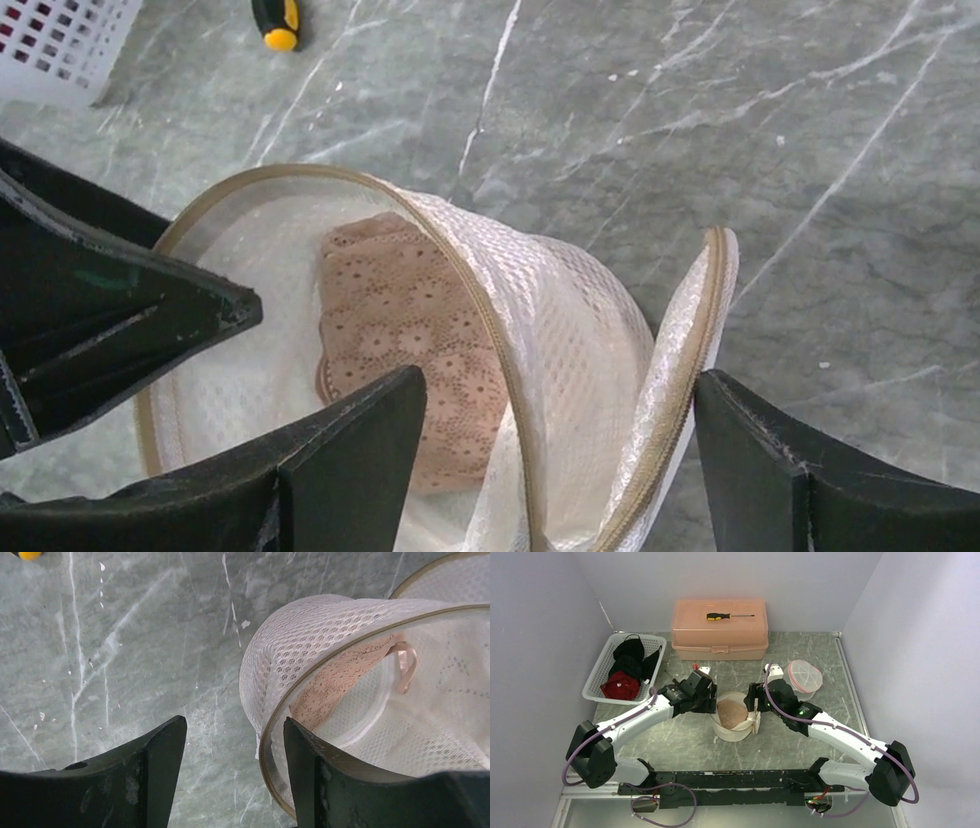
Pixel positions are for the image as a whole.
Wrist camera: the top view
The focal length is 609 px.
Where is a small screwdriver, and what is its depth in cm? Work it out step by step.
Position in the image: (272, 7)
Edge pixels: (253, 12), (300, 12)
Size in the image = 300 − 253 = 47 px
Actual size ≈ 2.7 cm
Distance = focal length × actual size ÷ size in the image = 609 × 2.7 ÷ 47 = 35.0 cm
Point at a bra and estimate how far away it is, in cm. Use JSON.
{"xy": [398, 323], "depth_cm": 26.9}
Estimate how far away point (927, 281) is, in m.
0.265
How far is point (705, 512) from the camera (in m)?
0.280
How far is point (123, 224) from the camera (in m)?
0.234
